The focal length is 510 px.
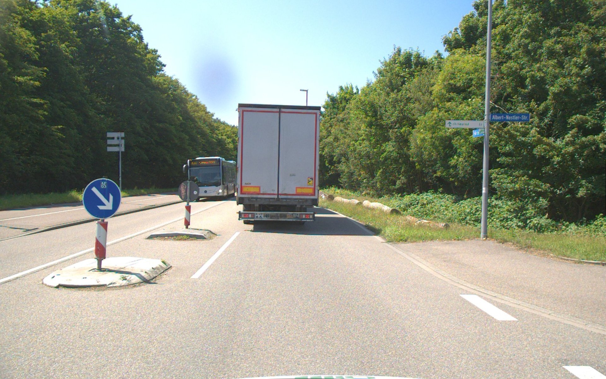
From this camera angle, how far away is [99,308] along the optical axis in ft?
20.1

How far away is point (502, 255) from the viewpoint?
10564 mm

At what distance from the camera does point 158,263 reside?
28.5 feet

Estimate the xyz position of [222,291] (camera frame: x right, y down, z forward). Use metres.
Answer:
(-1.19, 1.40, 7.11)

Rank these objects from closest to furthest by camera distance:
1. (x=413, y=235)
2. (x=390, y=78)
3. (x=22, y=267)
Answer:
(x=22, y=267)
(x=413, y=235)
(x=390, y=78)

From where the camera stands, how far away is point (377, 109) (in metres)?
38.2

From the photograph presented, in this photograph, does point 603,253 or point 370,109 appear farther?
point 370,109

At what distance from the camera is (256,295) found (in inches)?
277

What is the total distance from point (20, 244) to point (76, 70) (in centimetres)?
3292

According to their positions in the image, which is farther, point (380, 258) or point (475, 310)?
point (380, 258)

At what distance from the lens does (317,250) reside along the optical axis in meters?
11.7

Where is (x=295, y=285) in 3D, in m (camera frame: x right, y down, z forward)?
(-0.19, 1.43, 7.74)

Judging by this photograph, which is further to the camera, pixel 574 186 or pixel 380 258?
pixel 574 186

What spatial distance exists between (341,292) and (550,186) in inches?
477

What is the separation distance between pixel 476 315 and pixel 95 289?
525 cm

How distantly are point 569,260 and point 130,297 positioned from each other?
7915 mm

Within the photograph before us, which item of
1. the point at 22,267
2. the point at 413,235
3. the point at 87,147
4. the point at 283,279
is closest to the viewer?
the point at 283,279

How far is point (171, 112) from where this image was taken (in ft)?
197

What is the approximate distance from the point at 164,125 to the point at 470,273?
50.7 metres

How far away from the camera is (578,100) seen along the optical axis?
15.5 meters

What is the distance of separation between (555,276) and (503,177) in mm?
9692

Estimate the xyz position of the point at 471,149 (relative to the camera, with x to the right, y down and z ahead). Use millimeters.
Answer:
(7128, -1521, 22214)

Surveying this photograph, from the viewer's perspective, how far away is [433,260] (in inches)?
409
